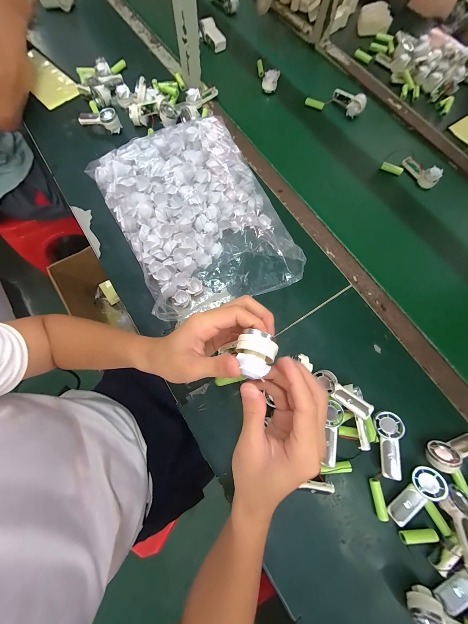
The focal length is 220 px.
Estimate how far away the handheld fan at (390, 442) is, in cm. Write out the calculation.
Opposite edges: (388, 411), (397, 481)
True span ≈ 11.0 cm
Apparent span = √((397 - 388)² + (481 - 411)²) = 71 px
Distance = focal length · true span / apparent span = 220 · 11.0 / 71 = 34.1 cm
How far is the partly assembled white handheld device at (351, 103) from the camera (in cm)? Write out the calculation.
Opposite edges: (331, 98), (366, 105)
True span ≈ 9.5 cm
Apparent span = √((366 - 331)² + (105 - 98)²) = 36 px
Distance = focal length · true span / apparent span = 220 · 9.5 / 36 = 58.1 cm
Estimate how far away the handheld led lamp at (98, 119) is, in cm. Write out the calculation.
Opposite edges: (79, 115), (122, 128)
True span ≈ 10.5 cm
Apparent span = √((122 - 79)² + (128 - 115)²) = 45 px
Distance = focal length · true span / apparent span = 220 · 10.5 / 45 = 51.3 cm
